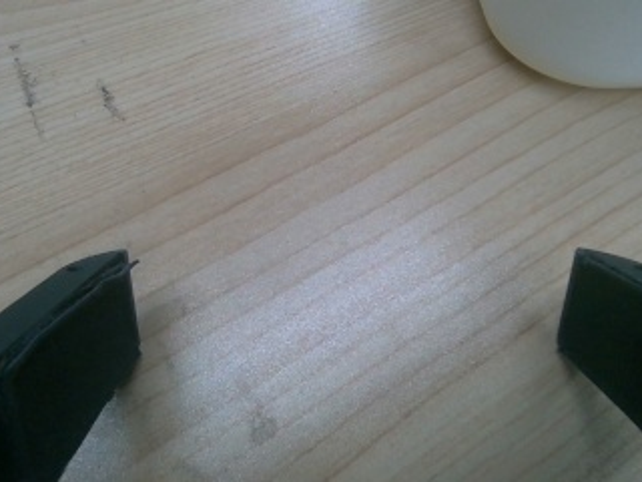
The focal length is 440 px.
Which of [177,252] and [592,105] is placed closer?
[177,252]

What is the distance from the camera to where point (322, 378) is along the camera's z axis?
0.315 ft

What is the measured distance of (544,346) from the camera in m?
0.10

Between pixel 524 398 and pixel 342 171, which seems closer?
pixel 524 398

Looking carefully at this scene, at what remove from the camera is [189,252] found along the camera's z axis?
0.11 meters

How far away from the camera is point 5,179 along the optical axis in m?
0.11

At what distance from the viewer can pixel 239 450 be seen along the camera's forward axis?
3.51 inches

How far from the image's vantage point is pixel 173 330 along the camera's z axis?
0.10 metres

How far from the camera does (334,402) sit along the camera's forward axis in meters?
0.09

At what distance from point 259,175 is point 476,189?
2.30 inches

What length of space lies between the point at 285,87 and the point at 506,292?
0.09m

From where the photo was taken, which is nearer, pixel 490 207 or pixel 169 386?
pixel 169 386

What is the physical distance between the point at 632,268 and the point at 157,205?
0.342 feet

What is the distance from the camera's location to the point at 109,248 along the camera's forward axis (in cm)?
10.7

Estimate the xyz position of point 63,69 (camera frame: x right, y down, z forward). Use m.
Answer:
(-0.081, -0.054, 0.132)

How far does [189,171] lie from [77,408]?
0.07 meters

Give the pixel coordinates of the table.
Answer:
(277, 181)

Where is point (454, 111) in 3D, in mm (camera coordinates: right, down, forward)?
(39, -38, 130)
